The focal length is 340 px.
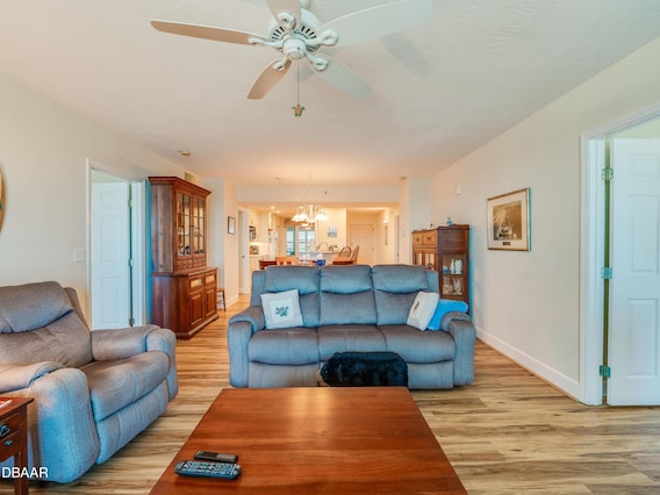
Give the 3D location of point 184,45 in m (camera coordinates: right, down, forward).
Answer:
(-0.94, -1.31, 2.18)

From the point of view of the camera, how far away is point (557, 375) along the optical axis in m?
3.02

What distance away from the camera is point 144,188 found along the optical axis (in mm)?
4499

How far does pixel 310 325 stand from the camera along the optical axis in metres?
3.31

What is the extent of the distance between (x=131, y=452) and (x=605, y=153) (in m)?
4.02

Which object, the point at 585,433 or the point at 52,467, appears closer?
the point at 52,467

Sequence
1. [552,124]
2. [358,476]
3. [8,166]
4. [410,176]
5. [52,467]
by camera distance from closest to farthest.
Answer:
[358,476] < [52,467] < [8,166] < [552,124] < [410,176]

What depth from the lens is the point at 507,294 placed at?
3895 millimetres

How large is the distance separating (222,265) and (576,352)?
5.56 m

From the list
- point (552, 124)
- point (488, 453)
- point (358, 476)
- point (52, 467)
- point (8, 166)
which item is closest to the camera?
point (358, 476)

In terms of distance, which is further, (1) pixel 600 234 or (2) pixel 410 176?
(2) pixel 410 176

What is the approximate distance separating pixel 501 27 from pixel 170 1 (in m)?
1.87

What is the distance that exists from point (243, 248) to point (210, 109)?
5861 mm

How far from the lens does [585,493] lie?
1.76 meters

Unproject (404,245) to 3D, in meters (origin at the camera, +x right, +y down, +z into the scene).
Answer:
(1.52, -0.04, 6.87)

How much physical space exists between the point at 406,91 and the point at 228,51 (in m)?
1.44

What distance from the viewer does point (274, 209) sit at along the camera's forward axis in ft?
35.6

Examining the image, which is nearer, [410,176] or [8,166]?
[8,166]

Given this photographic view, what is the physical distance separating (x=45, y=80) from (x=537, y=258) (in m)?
4.56

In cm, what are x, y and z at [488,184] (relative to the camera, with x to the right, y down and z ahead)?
(203, -81, 433)

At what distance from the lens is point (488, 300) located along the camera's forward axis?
172 inches

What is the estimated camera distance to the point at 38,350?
2085 millimetres

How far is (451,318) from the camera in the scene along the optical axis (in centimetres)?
303
